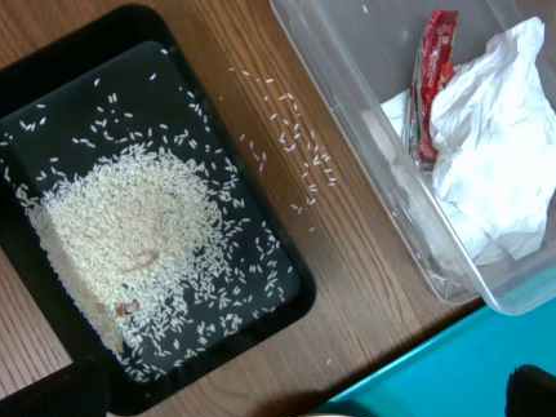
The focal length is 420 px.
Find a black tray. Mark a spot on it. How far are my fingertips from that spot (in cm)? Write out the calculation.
Where the fingertips would meet: pixel (306, 383), depth ≈ 9.5 cm
Black tray: pixel (45, 79), depth ≈ 33.1 cm
Ahead = object depth − fingertip depth = 33.1 − 9.5 = 23.6 cm
Right of the fingertips ≈ -21.1 cm
Down from the fingertips ≈ -15.8 cm
Distance = √(ahead² + right² + down²) = √(23.6² + (-21.1)² + (-15.8)²) = 35.4 cm
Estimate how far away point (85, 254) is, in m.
0.340
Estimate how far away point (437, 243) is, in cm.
35.2
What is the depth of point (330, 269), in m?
0.363
